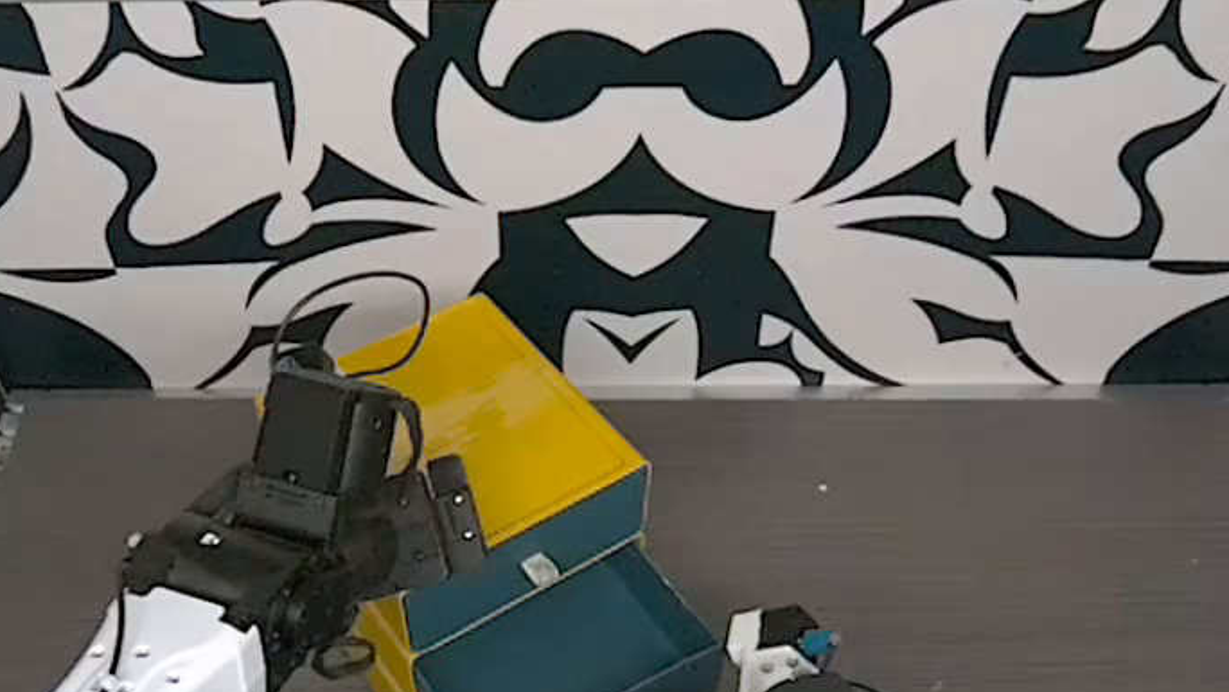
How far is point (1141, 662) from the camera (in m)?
1.069
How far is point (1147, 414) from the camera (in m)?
1.241
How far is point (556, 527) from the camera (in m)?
0.853
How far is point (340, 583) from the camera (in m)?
0.628
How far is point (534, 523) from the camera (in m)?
0.852
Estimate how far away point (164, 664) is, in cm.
54.3
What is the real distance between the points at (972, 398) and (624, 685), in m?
0.560
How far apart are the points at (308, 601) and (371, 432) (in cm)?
10.4
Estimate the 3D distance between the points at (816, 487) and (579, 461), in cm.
34.0
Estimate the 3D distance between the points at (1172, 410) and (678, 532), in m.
0.463
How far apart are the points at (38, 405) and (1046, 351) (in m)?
0.917
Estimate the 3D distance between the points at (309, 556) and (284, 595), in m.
0.023
